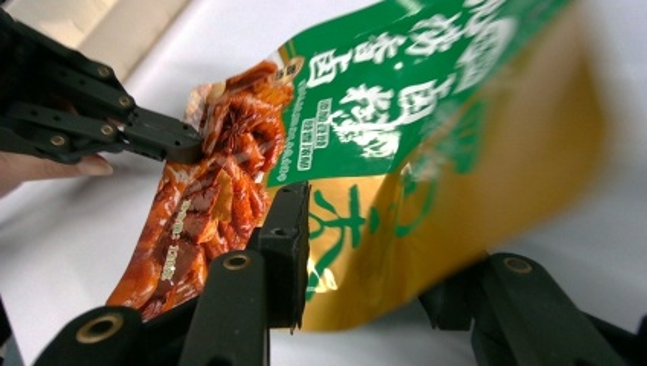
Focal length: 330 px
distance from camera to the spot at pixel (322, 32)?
Roughly 18.9 centimetres.
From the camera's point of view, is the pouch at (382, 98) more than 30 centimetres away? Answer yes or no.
No
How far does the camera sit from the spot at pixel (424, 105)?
Approximately 13.7 centimetres.
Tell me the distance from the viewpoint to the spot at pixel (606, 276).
Looks like 9.8 centimetres.
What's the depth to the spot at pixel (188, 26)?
About 34.2 centimetres from the camera.
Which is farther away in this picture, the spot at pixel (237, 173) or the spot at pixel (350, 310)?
The spot at pixel (237, 173) is farther.
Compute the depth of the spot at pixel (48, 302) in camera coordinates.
Looks like 22.5 centimetres.
